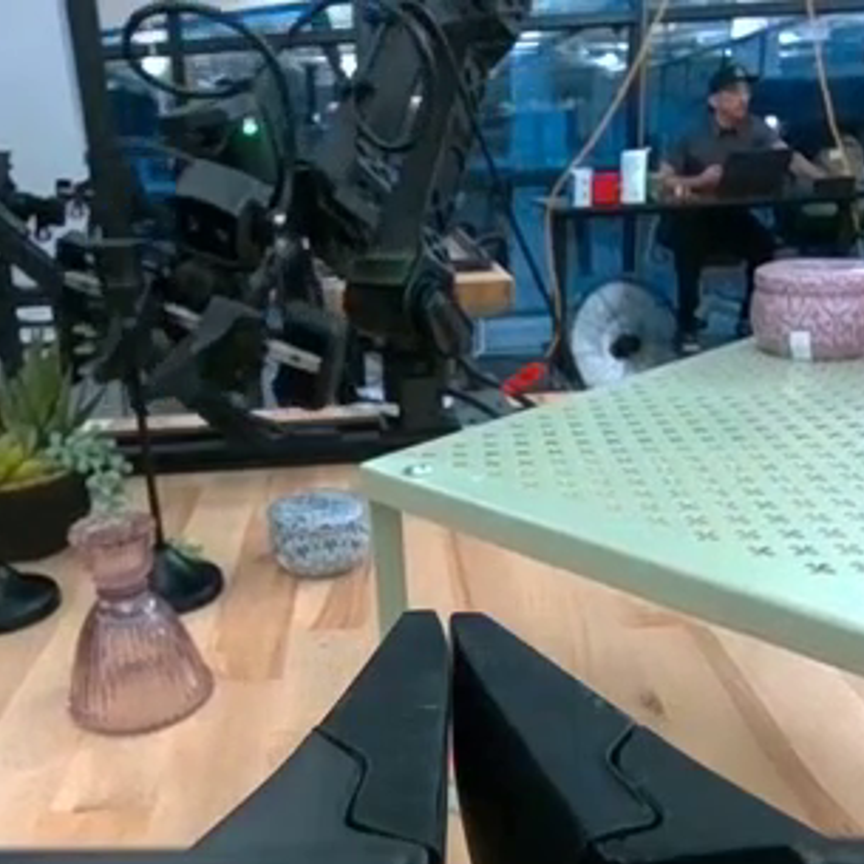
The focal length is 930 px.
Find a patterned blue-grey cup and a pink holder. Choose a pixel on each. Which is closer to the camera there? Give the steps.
Patterned blue-grey cup: at (318, 533), depth ~ 54.9 cm
Pink holder: at (822, 298), depth ~ 42.1 cm
Depths: 42.1 < 54.9
Closer: pink holder
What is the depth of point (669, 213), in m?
3.341
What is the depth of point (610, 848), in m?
0.060
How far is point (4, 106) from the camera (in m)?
2.961
